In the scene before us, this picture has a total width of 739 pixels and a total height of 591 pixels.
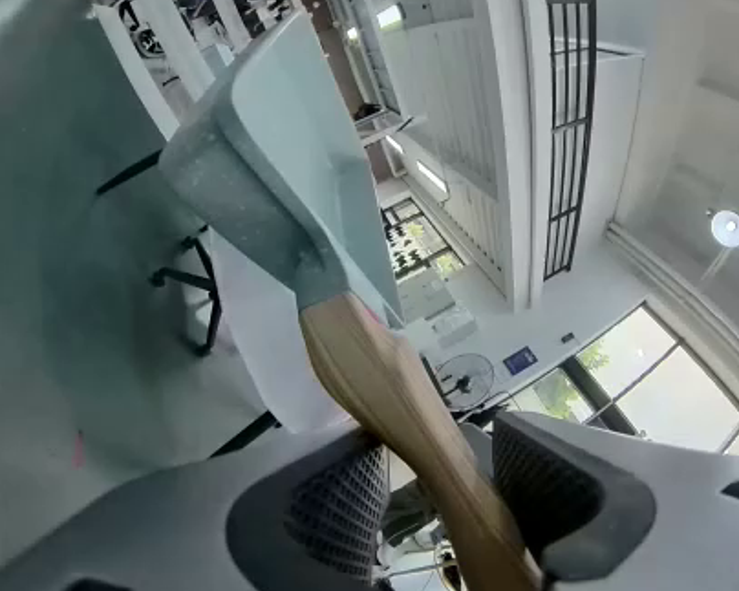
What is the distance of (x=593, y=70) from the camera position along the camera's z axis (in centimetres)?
158.0

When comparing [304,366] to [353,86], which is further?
[353,86]

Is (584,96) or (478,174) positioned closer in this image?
(584,96)

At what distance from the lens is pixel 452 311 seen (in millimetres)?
3968

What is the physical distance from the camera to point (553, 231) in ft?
9.991

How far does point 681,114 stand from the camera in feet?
5.587

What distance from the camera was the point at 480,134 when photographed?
267.0cm

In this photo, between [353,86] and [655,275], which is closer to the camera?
[655,275]

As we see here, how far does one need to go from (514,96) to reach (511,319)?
3120 mm

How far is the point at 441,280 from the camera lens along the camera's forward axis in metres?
4.254

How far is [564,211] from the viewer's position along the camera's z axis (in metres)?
2.832

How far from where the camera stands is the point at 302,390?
2.214ft

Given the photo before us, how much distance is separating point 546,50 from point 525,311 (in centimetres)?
344.3

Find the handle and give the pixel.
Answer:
(414,416)

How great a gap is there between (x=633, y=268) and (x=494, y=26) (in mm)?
4277

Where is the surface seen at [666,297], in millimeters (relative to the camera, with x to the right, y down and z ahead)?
(4375, 98, 2611)

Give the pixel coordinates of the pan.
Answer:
(278, 158)

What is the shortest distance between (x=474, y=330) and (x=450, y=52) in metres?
3.690

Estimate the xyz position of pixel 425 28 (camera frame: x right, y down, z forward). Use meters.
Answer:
(0.399, -2.833, 2.170)
